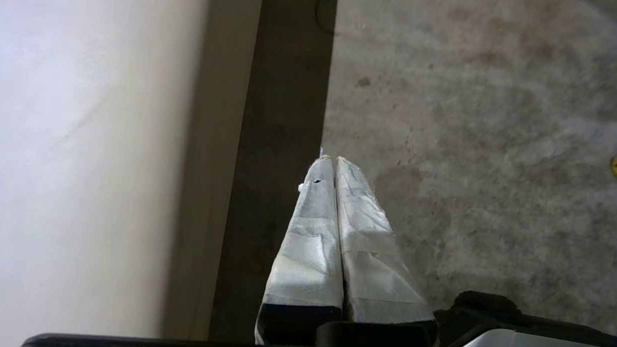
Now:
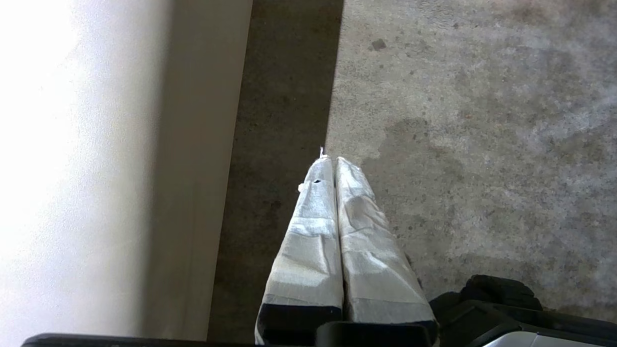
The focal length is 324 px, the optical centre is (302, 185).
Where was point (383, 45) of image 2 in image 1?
[368, 83]
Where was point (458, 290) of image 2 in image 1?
[447, 308]
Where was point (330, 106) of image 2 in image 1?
[322, 135]
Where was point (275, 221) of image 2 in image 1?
[271, 242]
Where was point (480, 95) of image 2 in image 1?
[456, 125]
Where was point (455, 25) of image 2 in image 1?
[430, 66]
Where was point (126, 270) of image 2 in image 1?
[161, 236]
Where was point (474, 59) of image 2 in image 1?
[448, 94]
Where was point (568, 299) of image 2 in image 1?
[551, 315]
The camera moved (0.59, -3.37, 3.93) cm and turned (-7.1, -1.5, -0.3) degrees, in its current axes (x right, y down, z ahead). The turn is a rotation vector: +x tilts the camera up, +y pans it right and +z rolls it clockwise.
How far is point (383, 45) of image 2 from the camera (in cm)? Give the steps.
Same point in image 1: (368, 83)
Lens distortion: small
Without the rotation = (368, 83) rotated by (7.1, 1.5, 0.3) degrees = (381, 36)
Shift in y = 36 - 45 = -9 px, too small to triangulate
Depth by eye ≈ 56.3 cm
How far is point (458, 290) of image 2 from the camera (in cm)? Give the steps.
Same point in image 1: (447, 308)
Lens distortion: small
Without the rotation = (447, 308) rotated by (7.1, 1.5, 0.3) degrees = (451, 266)
Shift in y = 266 - 290 = -24 px
Pixels from centre = 266 - 185 = 81 px
Depth = (focal length * move down - pixels from centre * move ahead) / shift = (324 * (-3.37) - 81 * 3.93) / (-24) = (-1091.88 - 318.33) / (-24) = -1410.21 / (-24) = 58.8 cm
